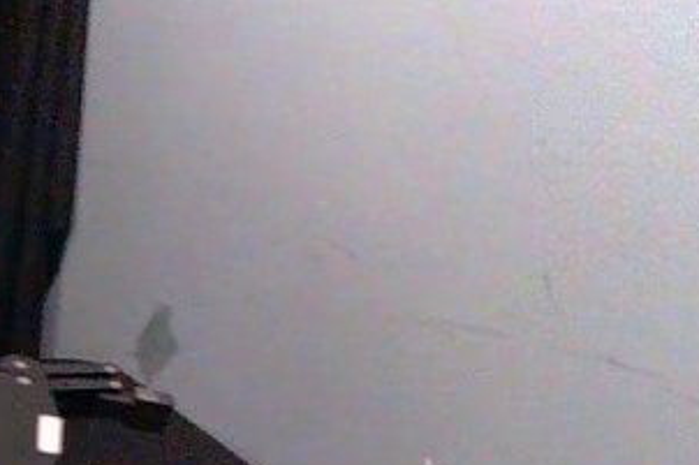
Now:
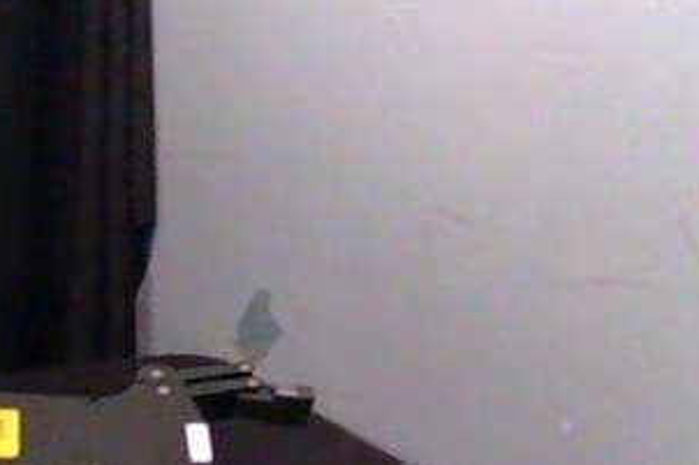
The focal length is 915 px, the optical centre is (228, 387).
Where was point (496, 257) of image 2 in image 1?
[380, 296]
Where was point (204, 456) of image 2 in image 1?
[52, 448]
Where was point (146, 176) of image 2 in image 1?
[66, 184]
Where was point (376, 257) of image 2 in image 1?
[272, 285]
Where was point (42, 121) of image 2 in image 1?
out of view
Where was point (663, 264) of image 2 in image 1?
[525, 317]
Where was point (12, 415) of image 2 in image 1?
out of view
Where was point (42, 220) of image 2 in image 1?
out of view
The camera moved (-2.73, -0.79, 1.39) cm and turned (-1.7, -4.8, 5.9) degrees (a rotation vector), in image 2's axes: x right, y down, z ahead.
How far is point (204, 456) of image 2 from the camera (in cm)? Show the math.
Match in image 1: (52, 448)
Lens distortion: small
Without the rotation = (52, 448) rotated by (1.7, 4.8, -5.9) degrees = (136, 434)
Parallax in x = 136 - 204 = -68 px
Pixels from centre = 136 - 228 = -92 px
Depth = (focal length * move right - pixels from centre * move ahead) / parallax = (915 * (-2.73) - (-92) * 1.39) / (-68) = (-2497.95 - (-127.88)) / (-68) = -2370.07 / (-68) = 34.9 cm
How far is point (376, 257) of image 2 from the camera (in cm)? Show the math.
Match in image 1: (272, 285)
Lens distortion: small
Without the rotation = (272, 285) rotated by (1.7, 4.8, -5.9) degrees = (337, 249)
Parallax in x = 337 - 376 = -39 px
Pixels from centre = 337 - 228 = 109 px
Depth = (focal length * move right - pixels from centre * move ahead) / parallax = (915 * (-2.73) - 109 * 1.39) / (-39) = (-2497.95 - 151.51) / (-39) = -2649.46 / (-39) = 67.9 cm
